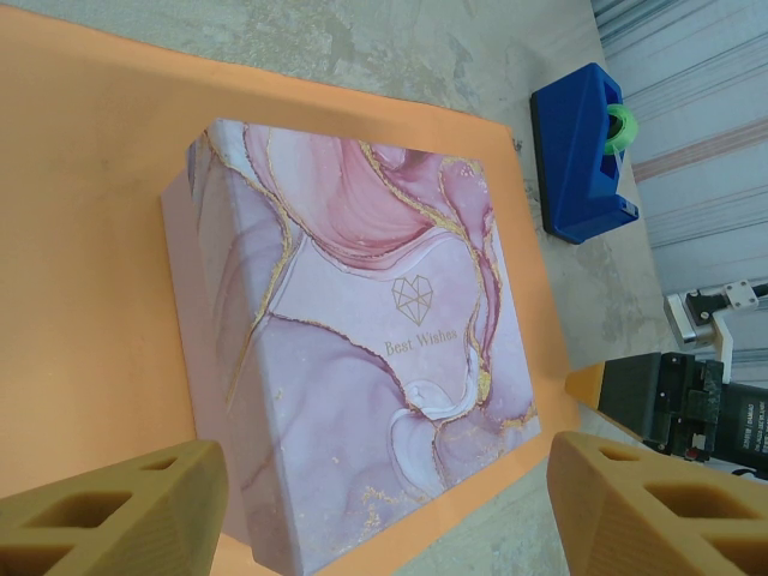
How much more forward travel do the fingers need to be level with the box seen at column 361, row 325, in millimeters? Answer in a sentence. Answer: In the pointing direction, the distance still to close between the jaws and the box seen at column 361, row 325 is 83 mm.
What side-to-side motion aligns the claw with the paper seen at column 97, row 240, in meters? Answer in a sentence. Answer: To be in line with the paper seen at column 97, row 240, the fingertips should slide 0.113 m to the left.
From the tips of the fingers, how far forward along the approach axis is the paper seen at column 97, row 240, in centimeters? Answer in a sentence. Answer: The gripper's remaining advance to be level with the paper seen at column 97, row 240 is 10.3 cm.
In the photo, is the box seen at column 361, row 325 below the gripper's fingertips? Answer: No.
